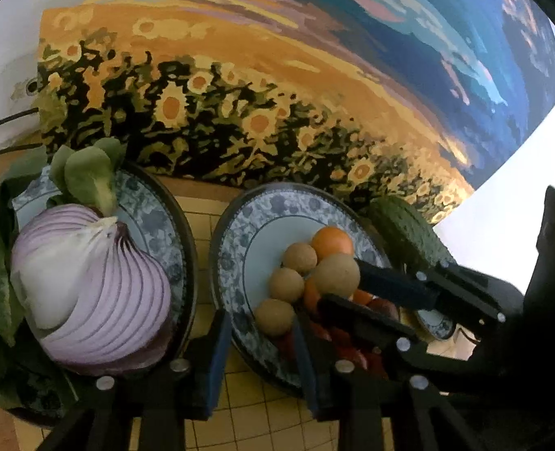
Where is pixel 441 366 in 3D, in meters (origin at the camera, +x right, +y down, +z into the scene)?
(0.073, 0.058, 0.078)

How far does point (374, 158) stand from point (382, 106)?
2.24 inches

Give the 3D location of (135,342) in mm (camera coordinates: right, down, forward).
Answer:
(-52, 42, 73)

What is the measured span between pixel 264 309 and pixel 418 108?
203mm

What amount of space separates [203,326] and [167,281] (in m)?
0.056

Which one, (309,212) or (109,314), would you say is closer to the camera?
(109,314)

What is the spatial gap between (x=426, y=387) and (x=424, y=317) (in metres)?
0.231

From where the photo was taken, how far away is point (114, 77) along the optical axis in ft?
0.361

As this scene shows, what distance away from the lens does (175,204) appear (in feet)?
0.486

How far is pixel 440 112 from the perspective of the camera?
6.91 inches

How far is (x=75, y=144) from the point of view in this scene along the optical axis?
0.133 m

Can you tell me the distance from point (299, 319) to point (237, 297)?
53mm

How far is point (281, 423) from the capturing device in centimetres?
12.3

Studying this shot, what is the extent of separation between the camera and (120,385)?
0.057 metres

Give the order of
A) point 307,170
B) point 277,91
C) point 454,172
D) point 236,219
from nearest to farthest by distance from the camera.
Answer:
point 277,91 < point 236,219 < point 307,170 < point 454,172

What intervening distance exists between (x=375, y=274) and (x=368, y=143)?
0.123m

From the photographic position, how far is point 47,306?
0.192 ft

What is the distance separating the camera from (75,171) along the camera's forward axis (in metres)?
0.100

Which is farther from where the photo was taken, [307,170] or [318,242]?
[307,170]

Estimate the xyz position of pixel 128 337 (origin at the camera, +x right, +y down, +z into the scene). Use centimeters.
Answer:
(-5.4, 4.0, 7.3)

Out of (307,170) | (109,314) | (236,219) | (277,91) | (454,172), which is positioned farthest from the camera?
(454,172)

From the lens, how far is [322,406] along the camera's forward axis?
61 millimetres
